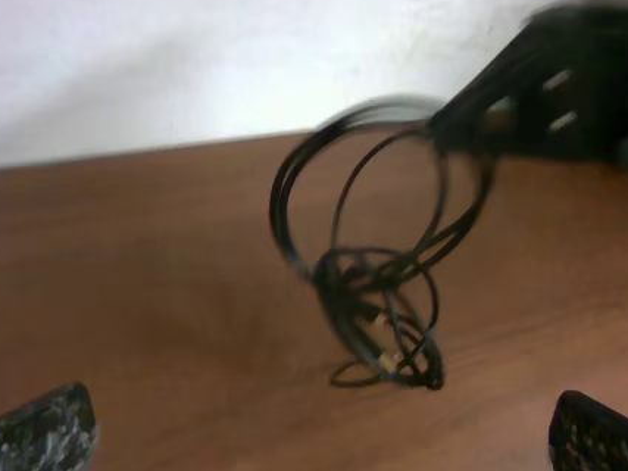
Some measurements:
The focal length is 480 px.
What is the depth value of the point at (218,421)? Measure in millimeters. Return JSON. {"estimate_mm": 446}
What is the depth value of the point at (359,97)? Measure in millimeters. Return JSON. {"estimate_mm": 750}
What is the depth value of the point at (194,265)? Measure in millimeters. Return JSON. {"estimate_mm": 559}
What is the depth value of the point at (200,427)? Measure in millimeters. Return JSON. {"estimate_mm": 440}
What is the depth value of the point at (497,3)? Measure in millimeters. Return JSON. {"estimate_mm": 713}
What is the depth value of the point at (53,84)? Measure in millimeters. Return JSON. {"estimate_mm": 555}
Check whether the distance from the camera to the point at (314,124) exceeds 500 millimeters. Return JSON. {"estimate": true}
The point at (218,421) from the point at (194,265), distance? Measure in millimeters. Return JSON. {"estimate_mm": 185}
